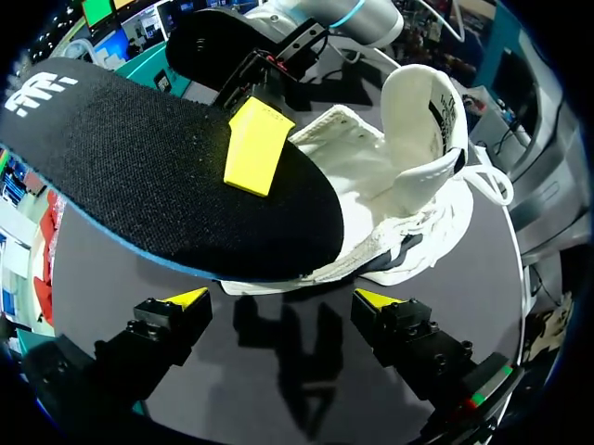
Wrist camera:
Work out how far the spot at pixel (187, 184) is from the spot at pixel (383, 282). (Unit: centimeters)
Somewhere around 17.4 cm.
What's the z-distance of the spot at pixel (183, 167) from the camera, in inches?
Around 2.4 in.
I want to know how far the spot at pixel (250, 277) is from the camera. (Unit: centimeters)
It's 7.3 cm away.
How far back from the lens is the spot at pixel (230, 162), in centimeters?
It's about 7.3 cm away.
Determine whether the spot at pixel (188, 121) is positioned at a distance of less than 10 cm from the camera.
yes
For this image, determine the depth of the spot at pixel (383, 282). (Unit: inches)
The camera is 6.4 in from the spot at pixel (383, 282).
